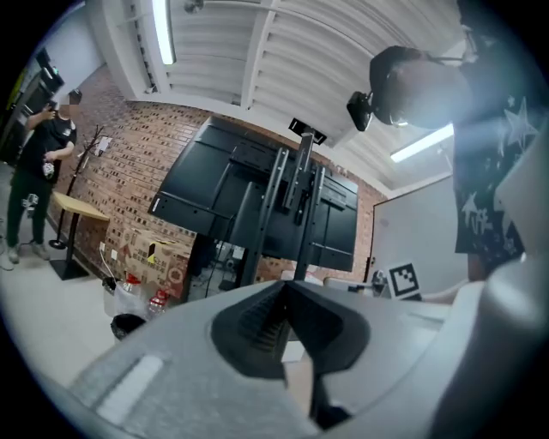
(1) How far into the scene is the spot at pixel x=342, y=138, counting from the camera? (Unit: centimetres)
Solution: 155 cm
(2) Which would the camera see as farther away: the spot at pixel x=166, y=171 or the spot at pixel x=199, y=275?
Solution: the spot at pixel x=166, y=171
(3) Could you figure out which of the spot at pixel x=192, y=232 and the spot at pixel x=224, y=159 is farther away?
Solution: the spot at pixel x=192, y=232
